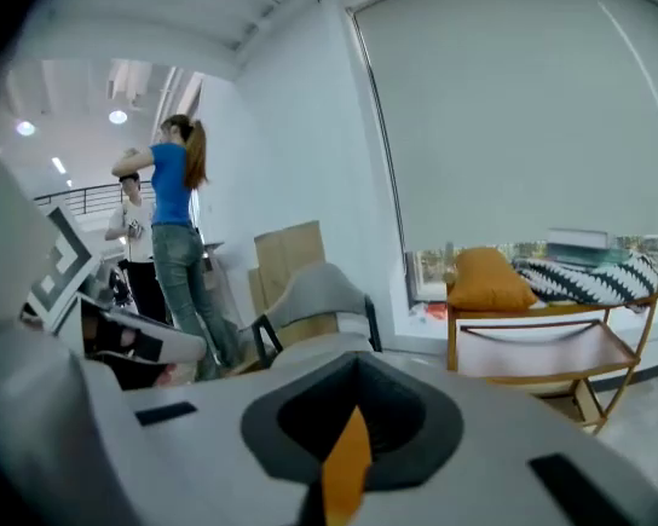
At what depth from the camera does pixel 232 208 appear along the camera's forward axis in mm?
1557

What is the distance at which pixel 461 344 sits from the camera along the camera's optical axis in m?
0.52

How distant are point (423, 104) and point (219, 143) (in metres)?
1.87

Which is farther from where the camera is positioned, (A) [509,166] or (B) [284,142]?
(B) [284,142]

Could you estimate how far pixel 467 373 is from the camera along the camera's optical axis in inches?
15.27

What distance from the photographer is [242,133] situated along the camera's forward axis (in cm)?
128.7

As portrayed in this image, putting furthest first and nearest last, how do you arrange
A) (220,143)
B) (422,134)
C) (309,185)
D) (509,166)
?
(220,143)
(309,185)
(422,134)
(509,166)

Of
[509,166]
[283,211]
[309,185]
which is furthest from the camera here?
[283,211]

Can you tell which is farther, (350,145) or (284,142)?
(284,142)

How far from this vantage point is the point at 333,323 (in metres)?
1.05

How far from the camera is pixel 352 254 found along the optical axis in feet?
2.91

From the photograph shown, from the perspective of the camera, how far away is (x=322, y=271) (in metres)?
0.96

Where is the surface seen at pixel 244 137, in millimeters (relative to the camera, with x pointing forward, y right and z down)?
(1270, -699, -999)

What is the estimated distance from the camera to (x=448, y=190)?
0.71m

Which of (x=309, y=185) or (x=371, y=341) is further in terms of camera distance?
(x=309, y=185)

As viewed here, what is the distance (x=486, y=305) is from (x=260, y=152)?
1.49 m

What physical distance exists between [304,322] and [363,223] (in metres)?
0.75

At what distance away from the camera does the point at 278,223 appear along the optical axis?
3.890ft

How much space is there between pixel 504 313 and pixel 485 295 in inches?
3.02

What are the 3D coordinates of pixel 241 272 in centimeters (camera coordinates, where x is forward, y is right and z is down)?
(153.1, -75.7, 8.1)

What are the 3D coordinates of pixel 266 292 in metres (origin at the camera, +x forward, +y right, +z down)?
(1.366, -0.474, 0.218)

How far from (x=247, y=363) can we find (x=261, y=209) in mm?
1073

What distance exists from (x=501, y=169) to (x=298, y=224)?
107.7cm
